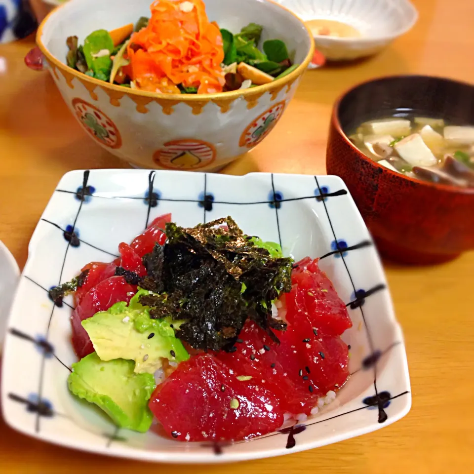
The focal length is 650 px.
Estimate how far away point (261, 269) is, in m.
0.32
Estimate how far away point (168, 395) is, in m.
0.29
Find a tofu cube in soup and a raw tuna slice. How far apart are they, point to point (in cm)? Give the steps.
Tofu cube in soup: pixel (388, 127), depth ≈ 38.2 cm
Raw tuna slice: pixel (214, 403), depth ≈ 28.7 cm
Difference in the image plane ≈ 17.0 cm
Depth difference = 38.2 − 28.7 = 9.5 cm
Distance = √(difference in the image plane² + depth difference²) = √(17.0² + 9.5²) = 19.5 cm
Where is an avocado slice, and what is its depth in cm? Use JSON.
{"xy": [135, 336], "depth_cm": 30.8}
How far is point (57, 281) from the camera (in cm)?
32.5
